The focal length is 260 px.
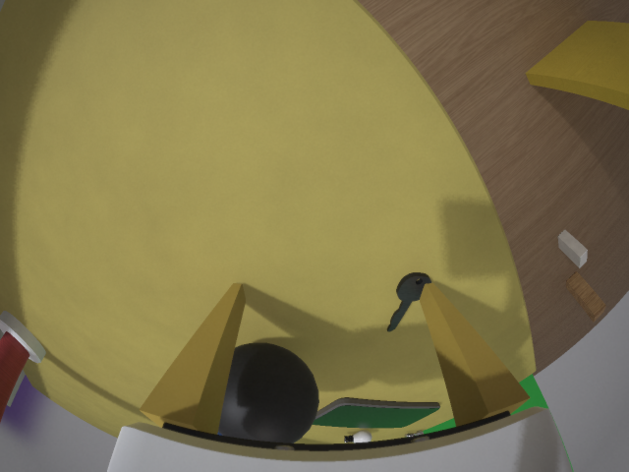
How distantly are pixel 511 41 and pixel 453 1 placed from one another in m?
0.301

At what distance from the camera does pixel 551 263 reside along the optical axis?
126.9 cm

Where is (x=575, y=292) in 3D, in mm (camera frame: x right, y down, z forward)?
(2070, 448, 1289)

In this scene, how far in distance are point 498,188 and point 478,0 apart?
0.820m

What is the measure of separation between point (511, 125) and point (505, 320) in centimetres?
108.8

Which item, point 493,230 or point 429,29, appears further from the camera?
point 429,29

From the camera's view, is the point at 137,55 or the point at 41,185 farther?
the point at 41,185

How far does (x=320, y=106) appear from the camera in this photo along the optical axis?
3.25 inches

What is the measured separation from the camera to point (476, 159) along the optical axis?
904 millimetres

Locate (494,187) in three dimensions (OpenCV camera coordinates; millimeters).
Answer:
(817, -220, 972)

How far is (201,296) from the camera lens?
129 mm

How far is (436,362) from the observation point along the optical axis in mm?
182

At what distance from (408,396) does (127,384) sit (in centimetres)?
31.1

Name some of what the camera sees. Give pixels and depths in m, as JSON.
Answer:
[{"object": "bulb", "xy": [359, 437], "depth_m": 0.266}, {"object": "key", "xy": [408, 295], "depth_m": 0.129}, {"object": "ball", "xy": [268, 395], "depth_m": 0.104}, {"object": "phone", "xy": [372, 413], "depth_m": 0.220}]

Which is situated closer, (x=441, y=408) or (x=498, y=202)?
(x=441, y=408)

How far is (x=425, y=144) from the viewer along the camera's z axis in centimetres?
9.0

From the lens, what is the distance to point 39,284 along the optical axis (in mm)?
126

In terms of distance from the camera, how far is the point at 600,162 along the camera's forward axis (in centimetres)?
86.4
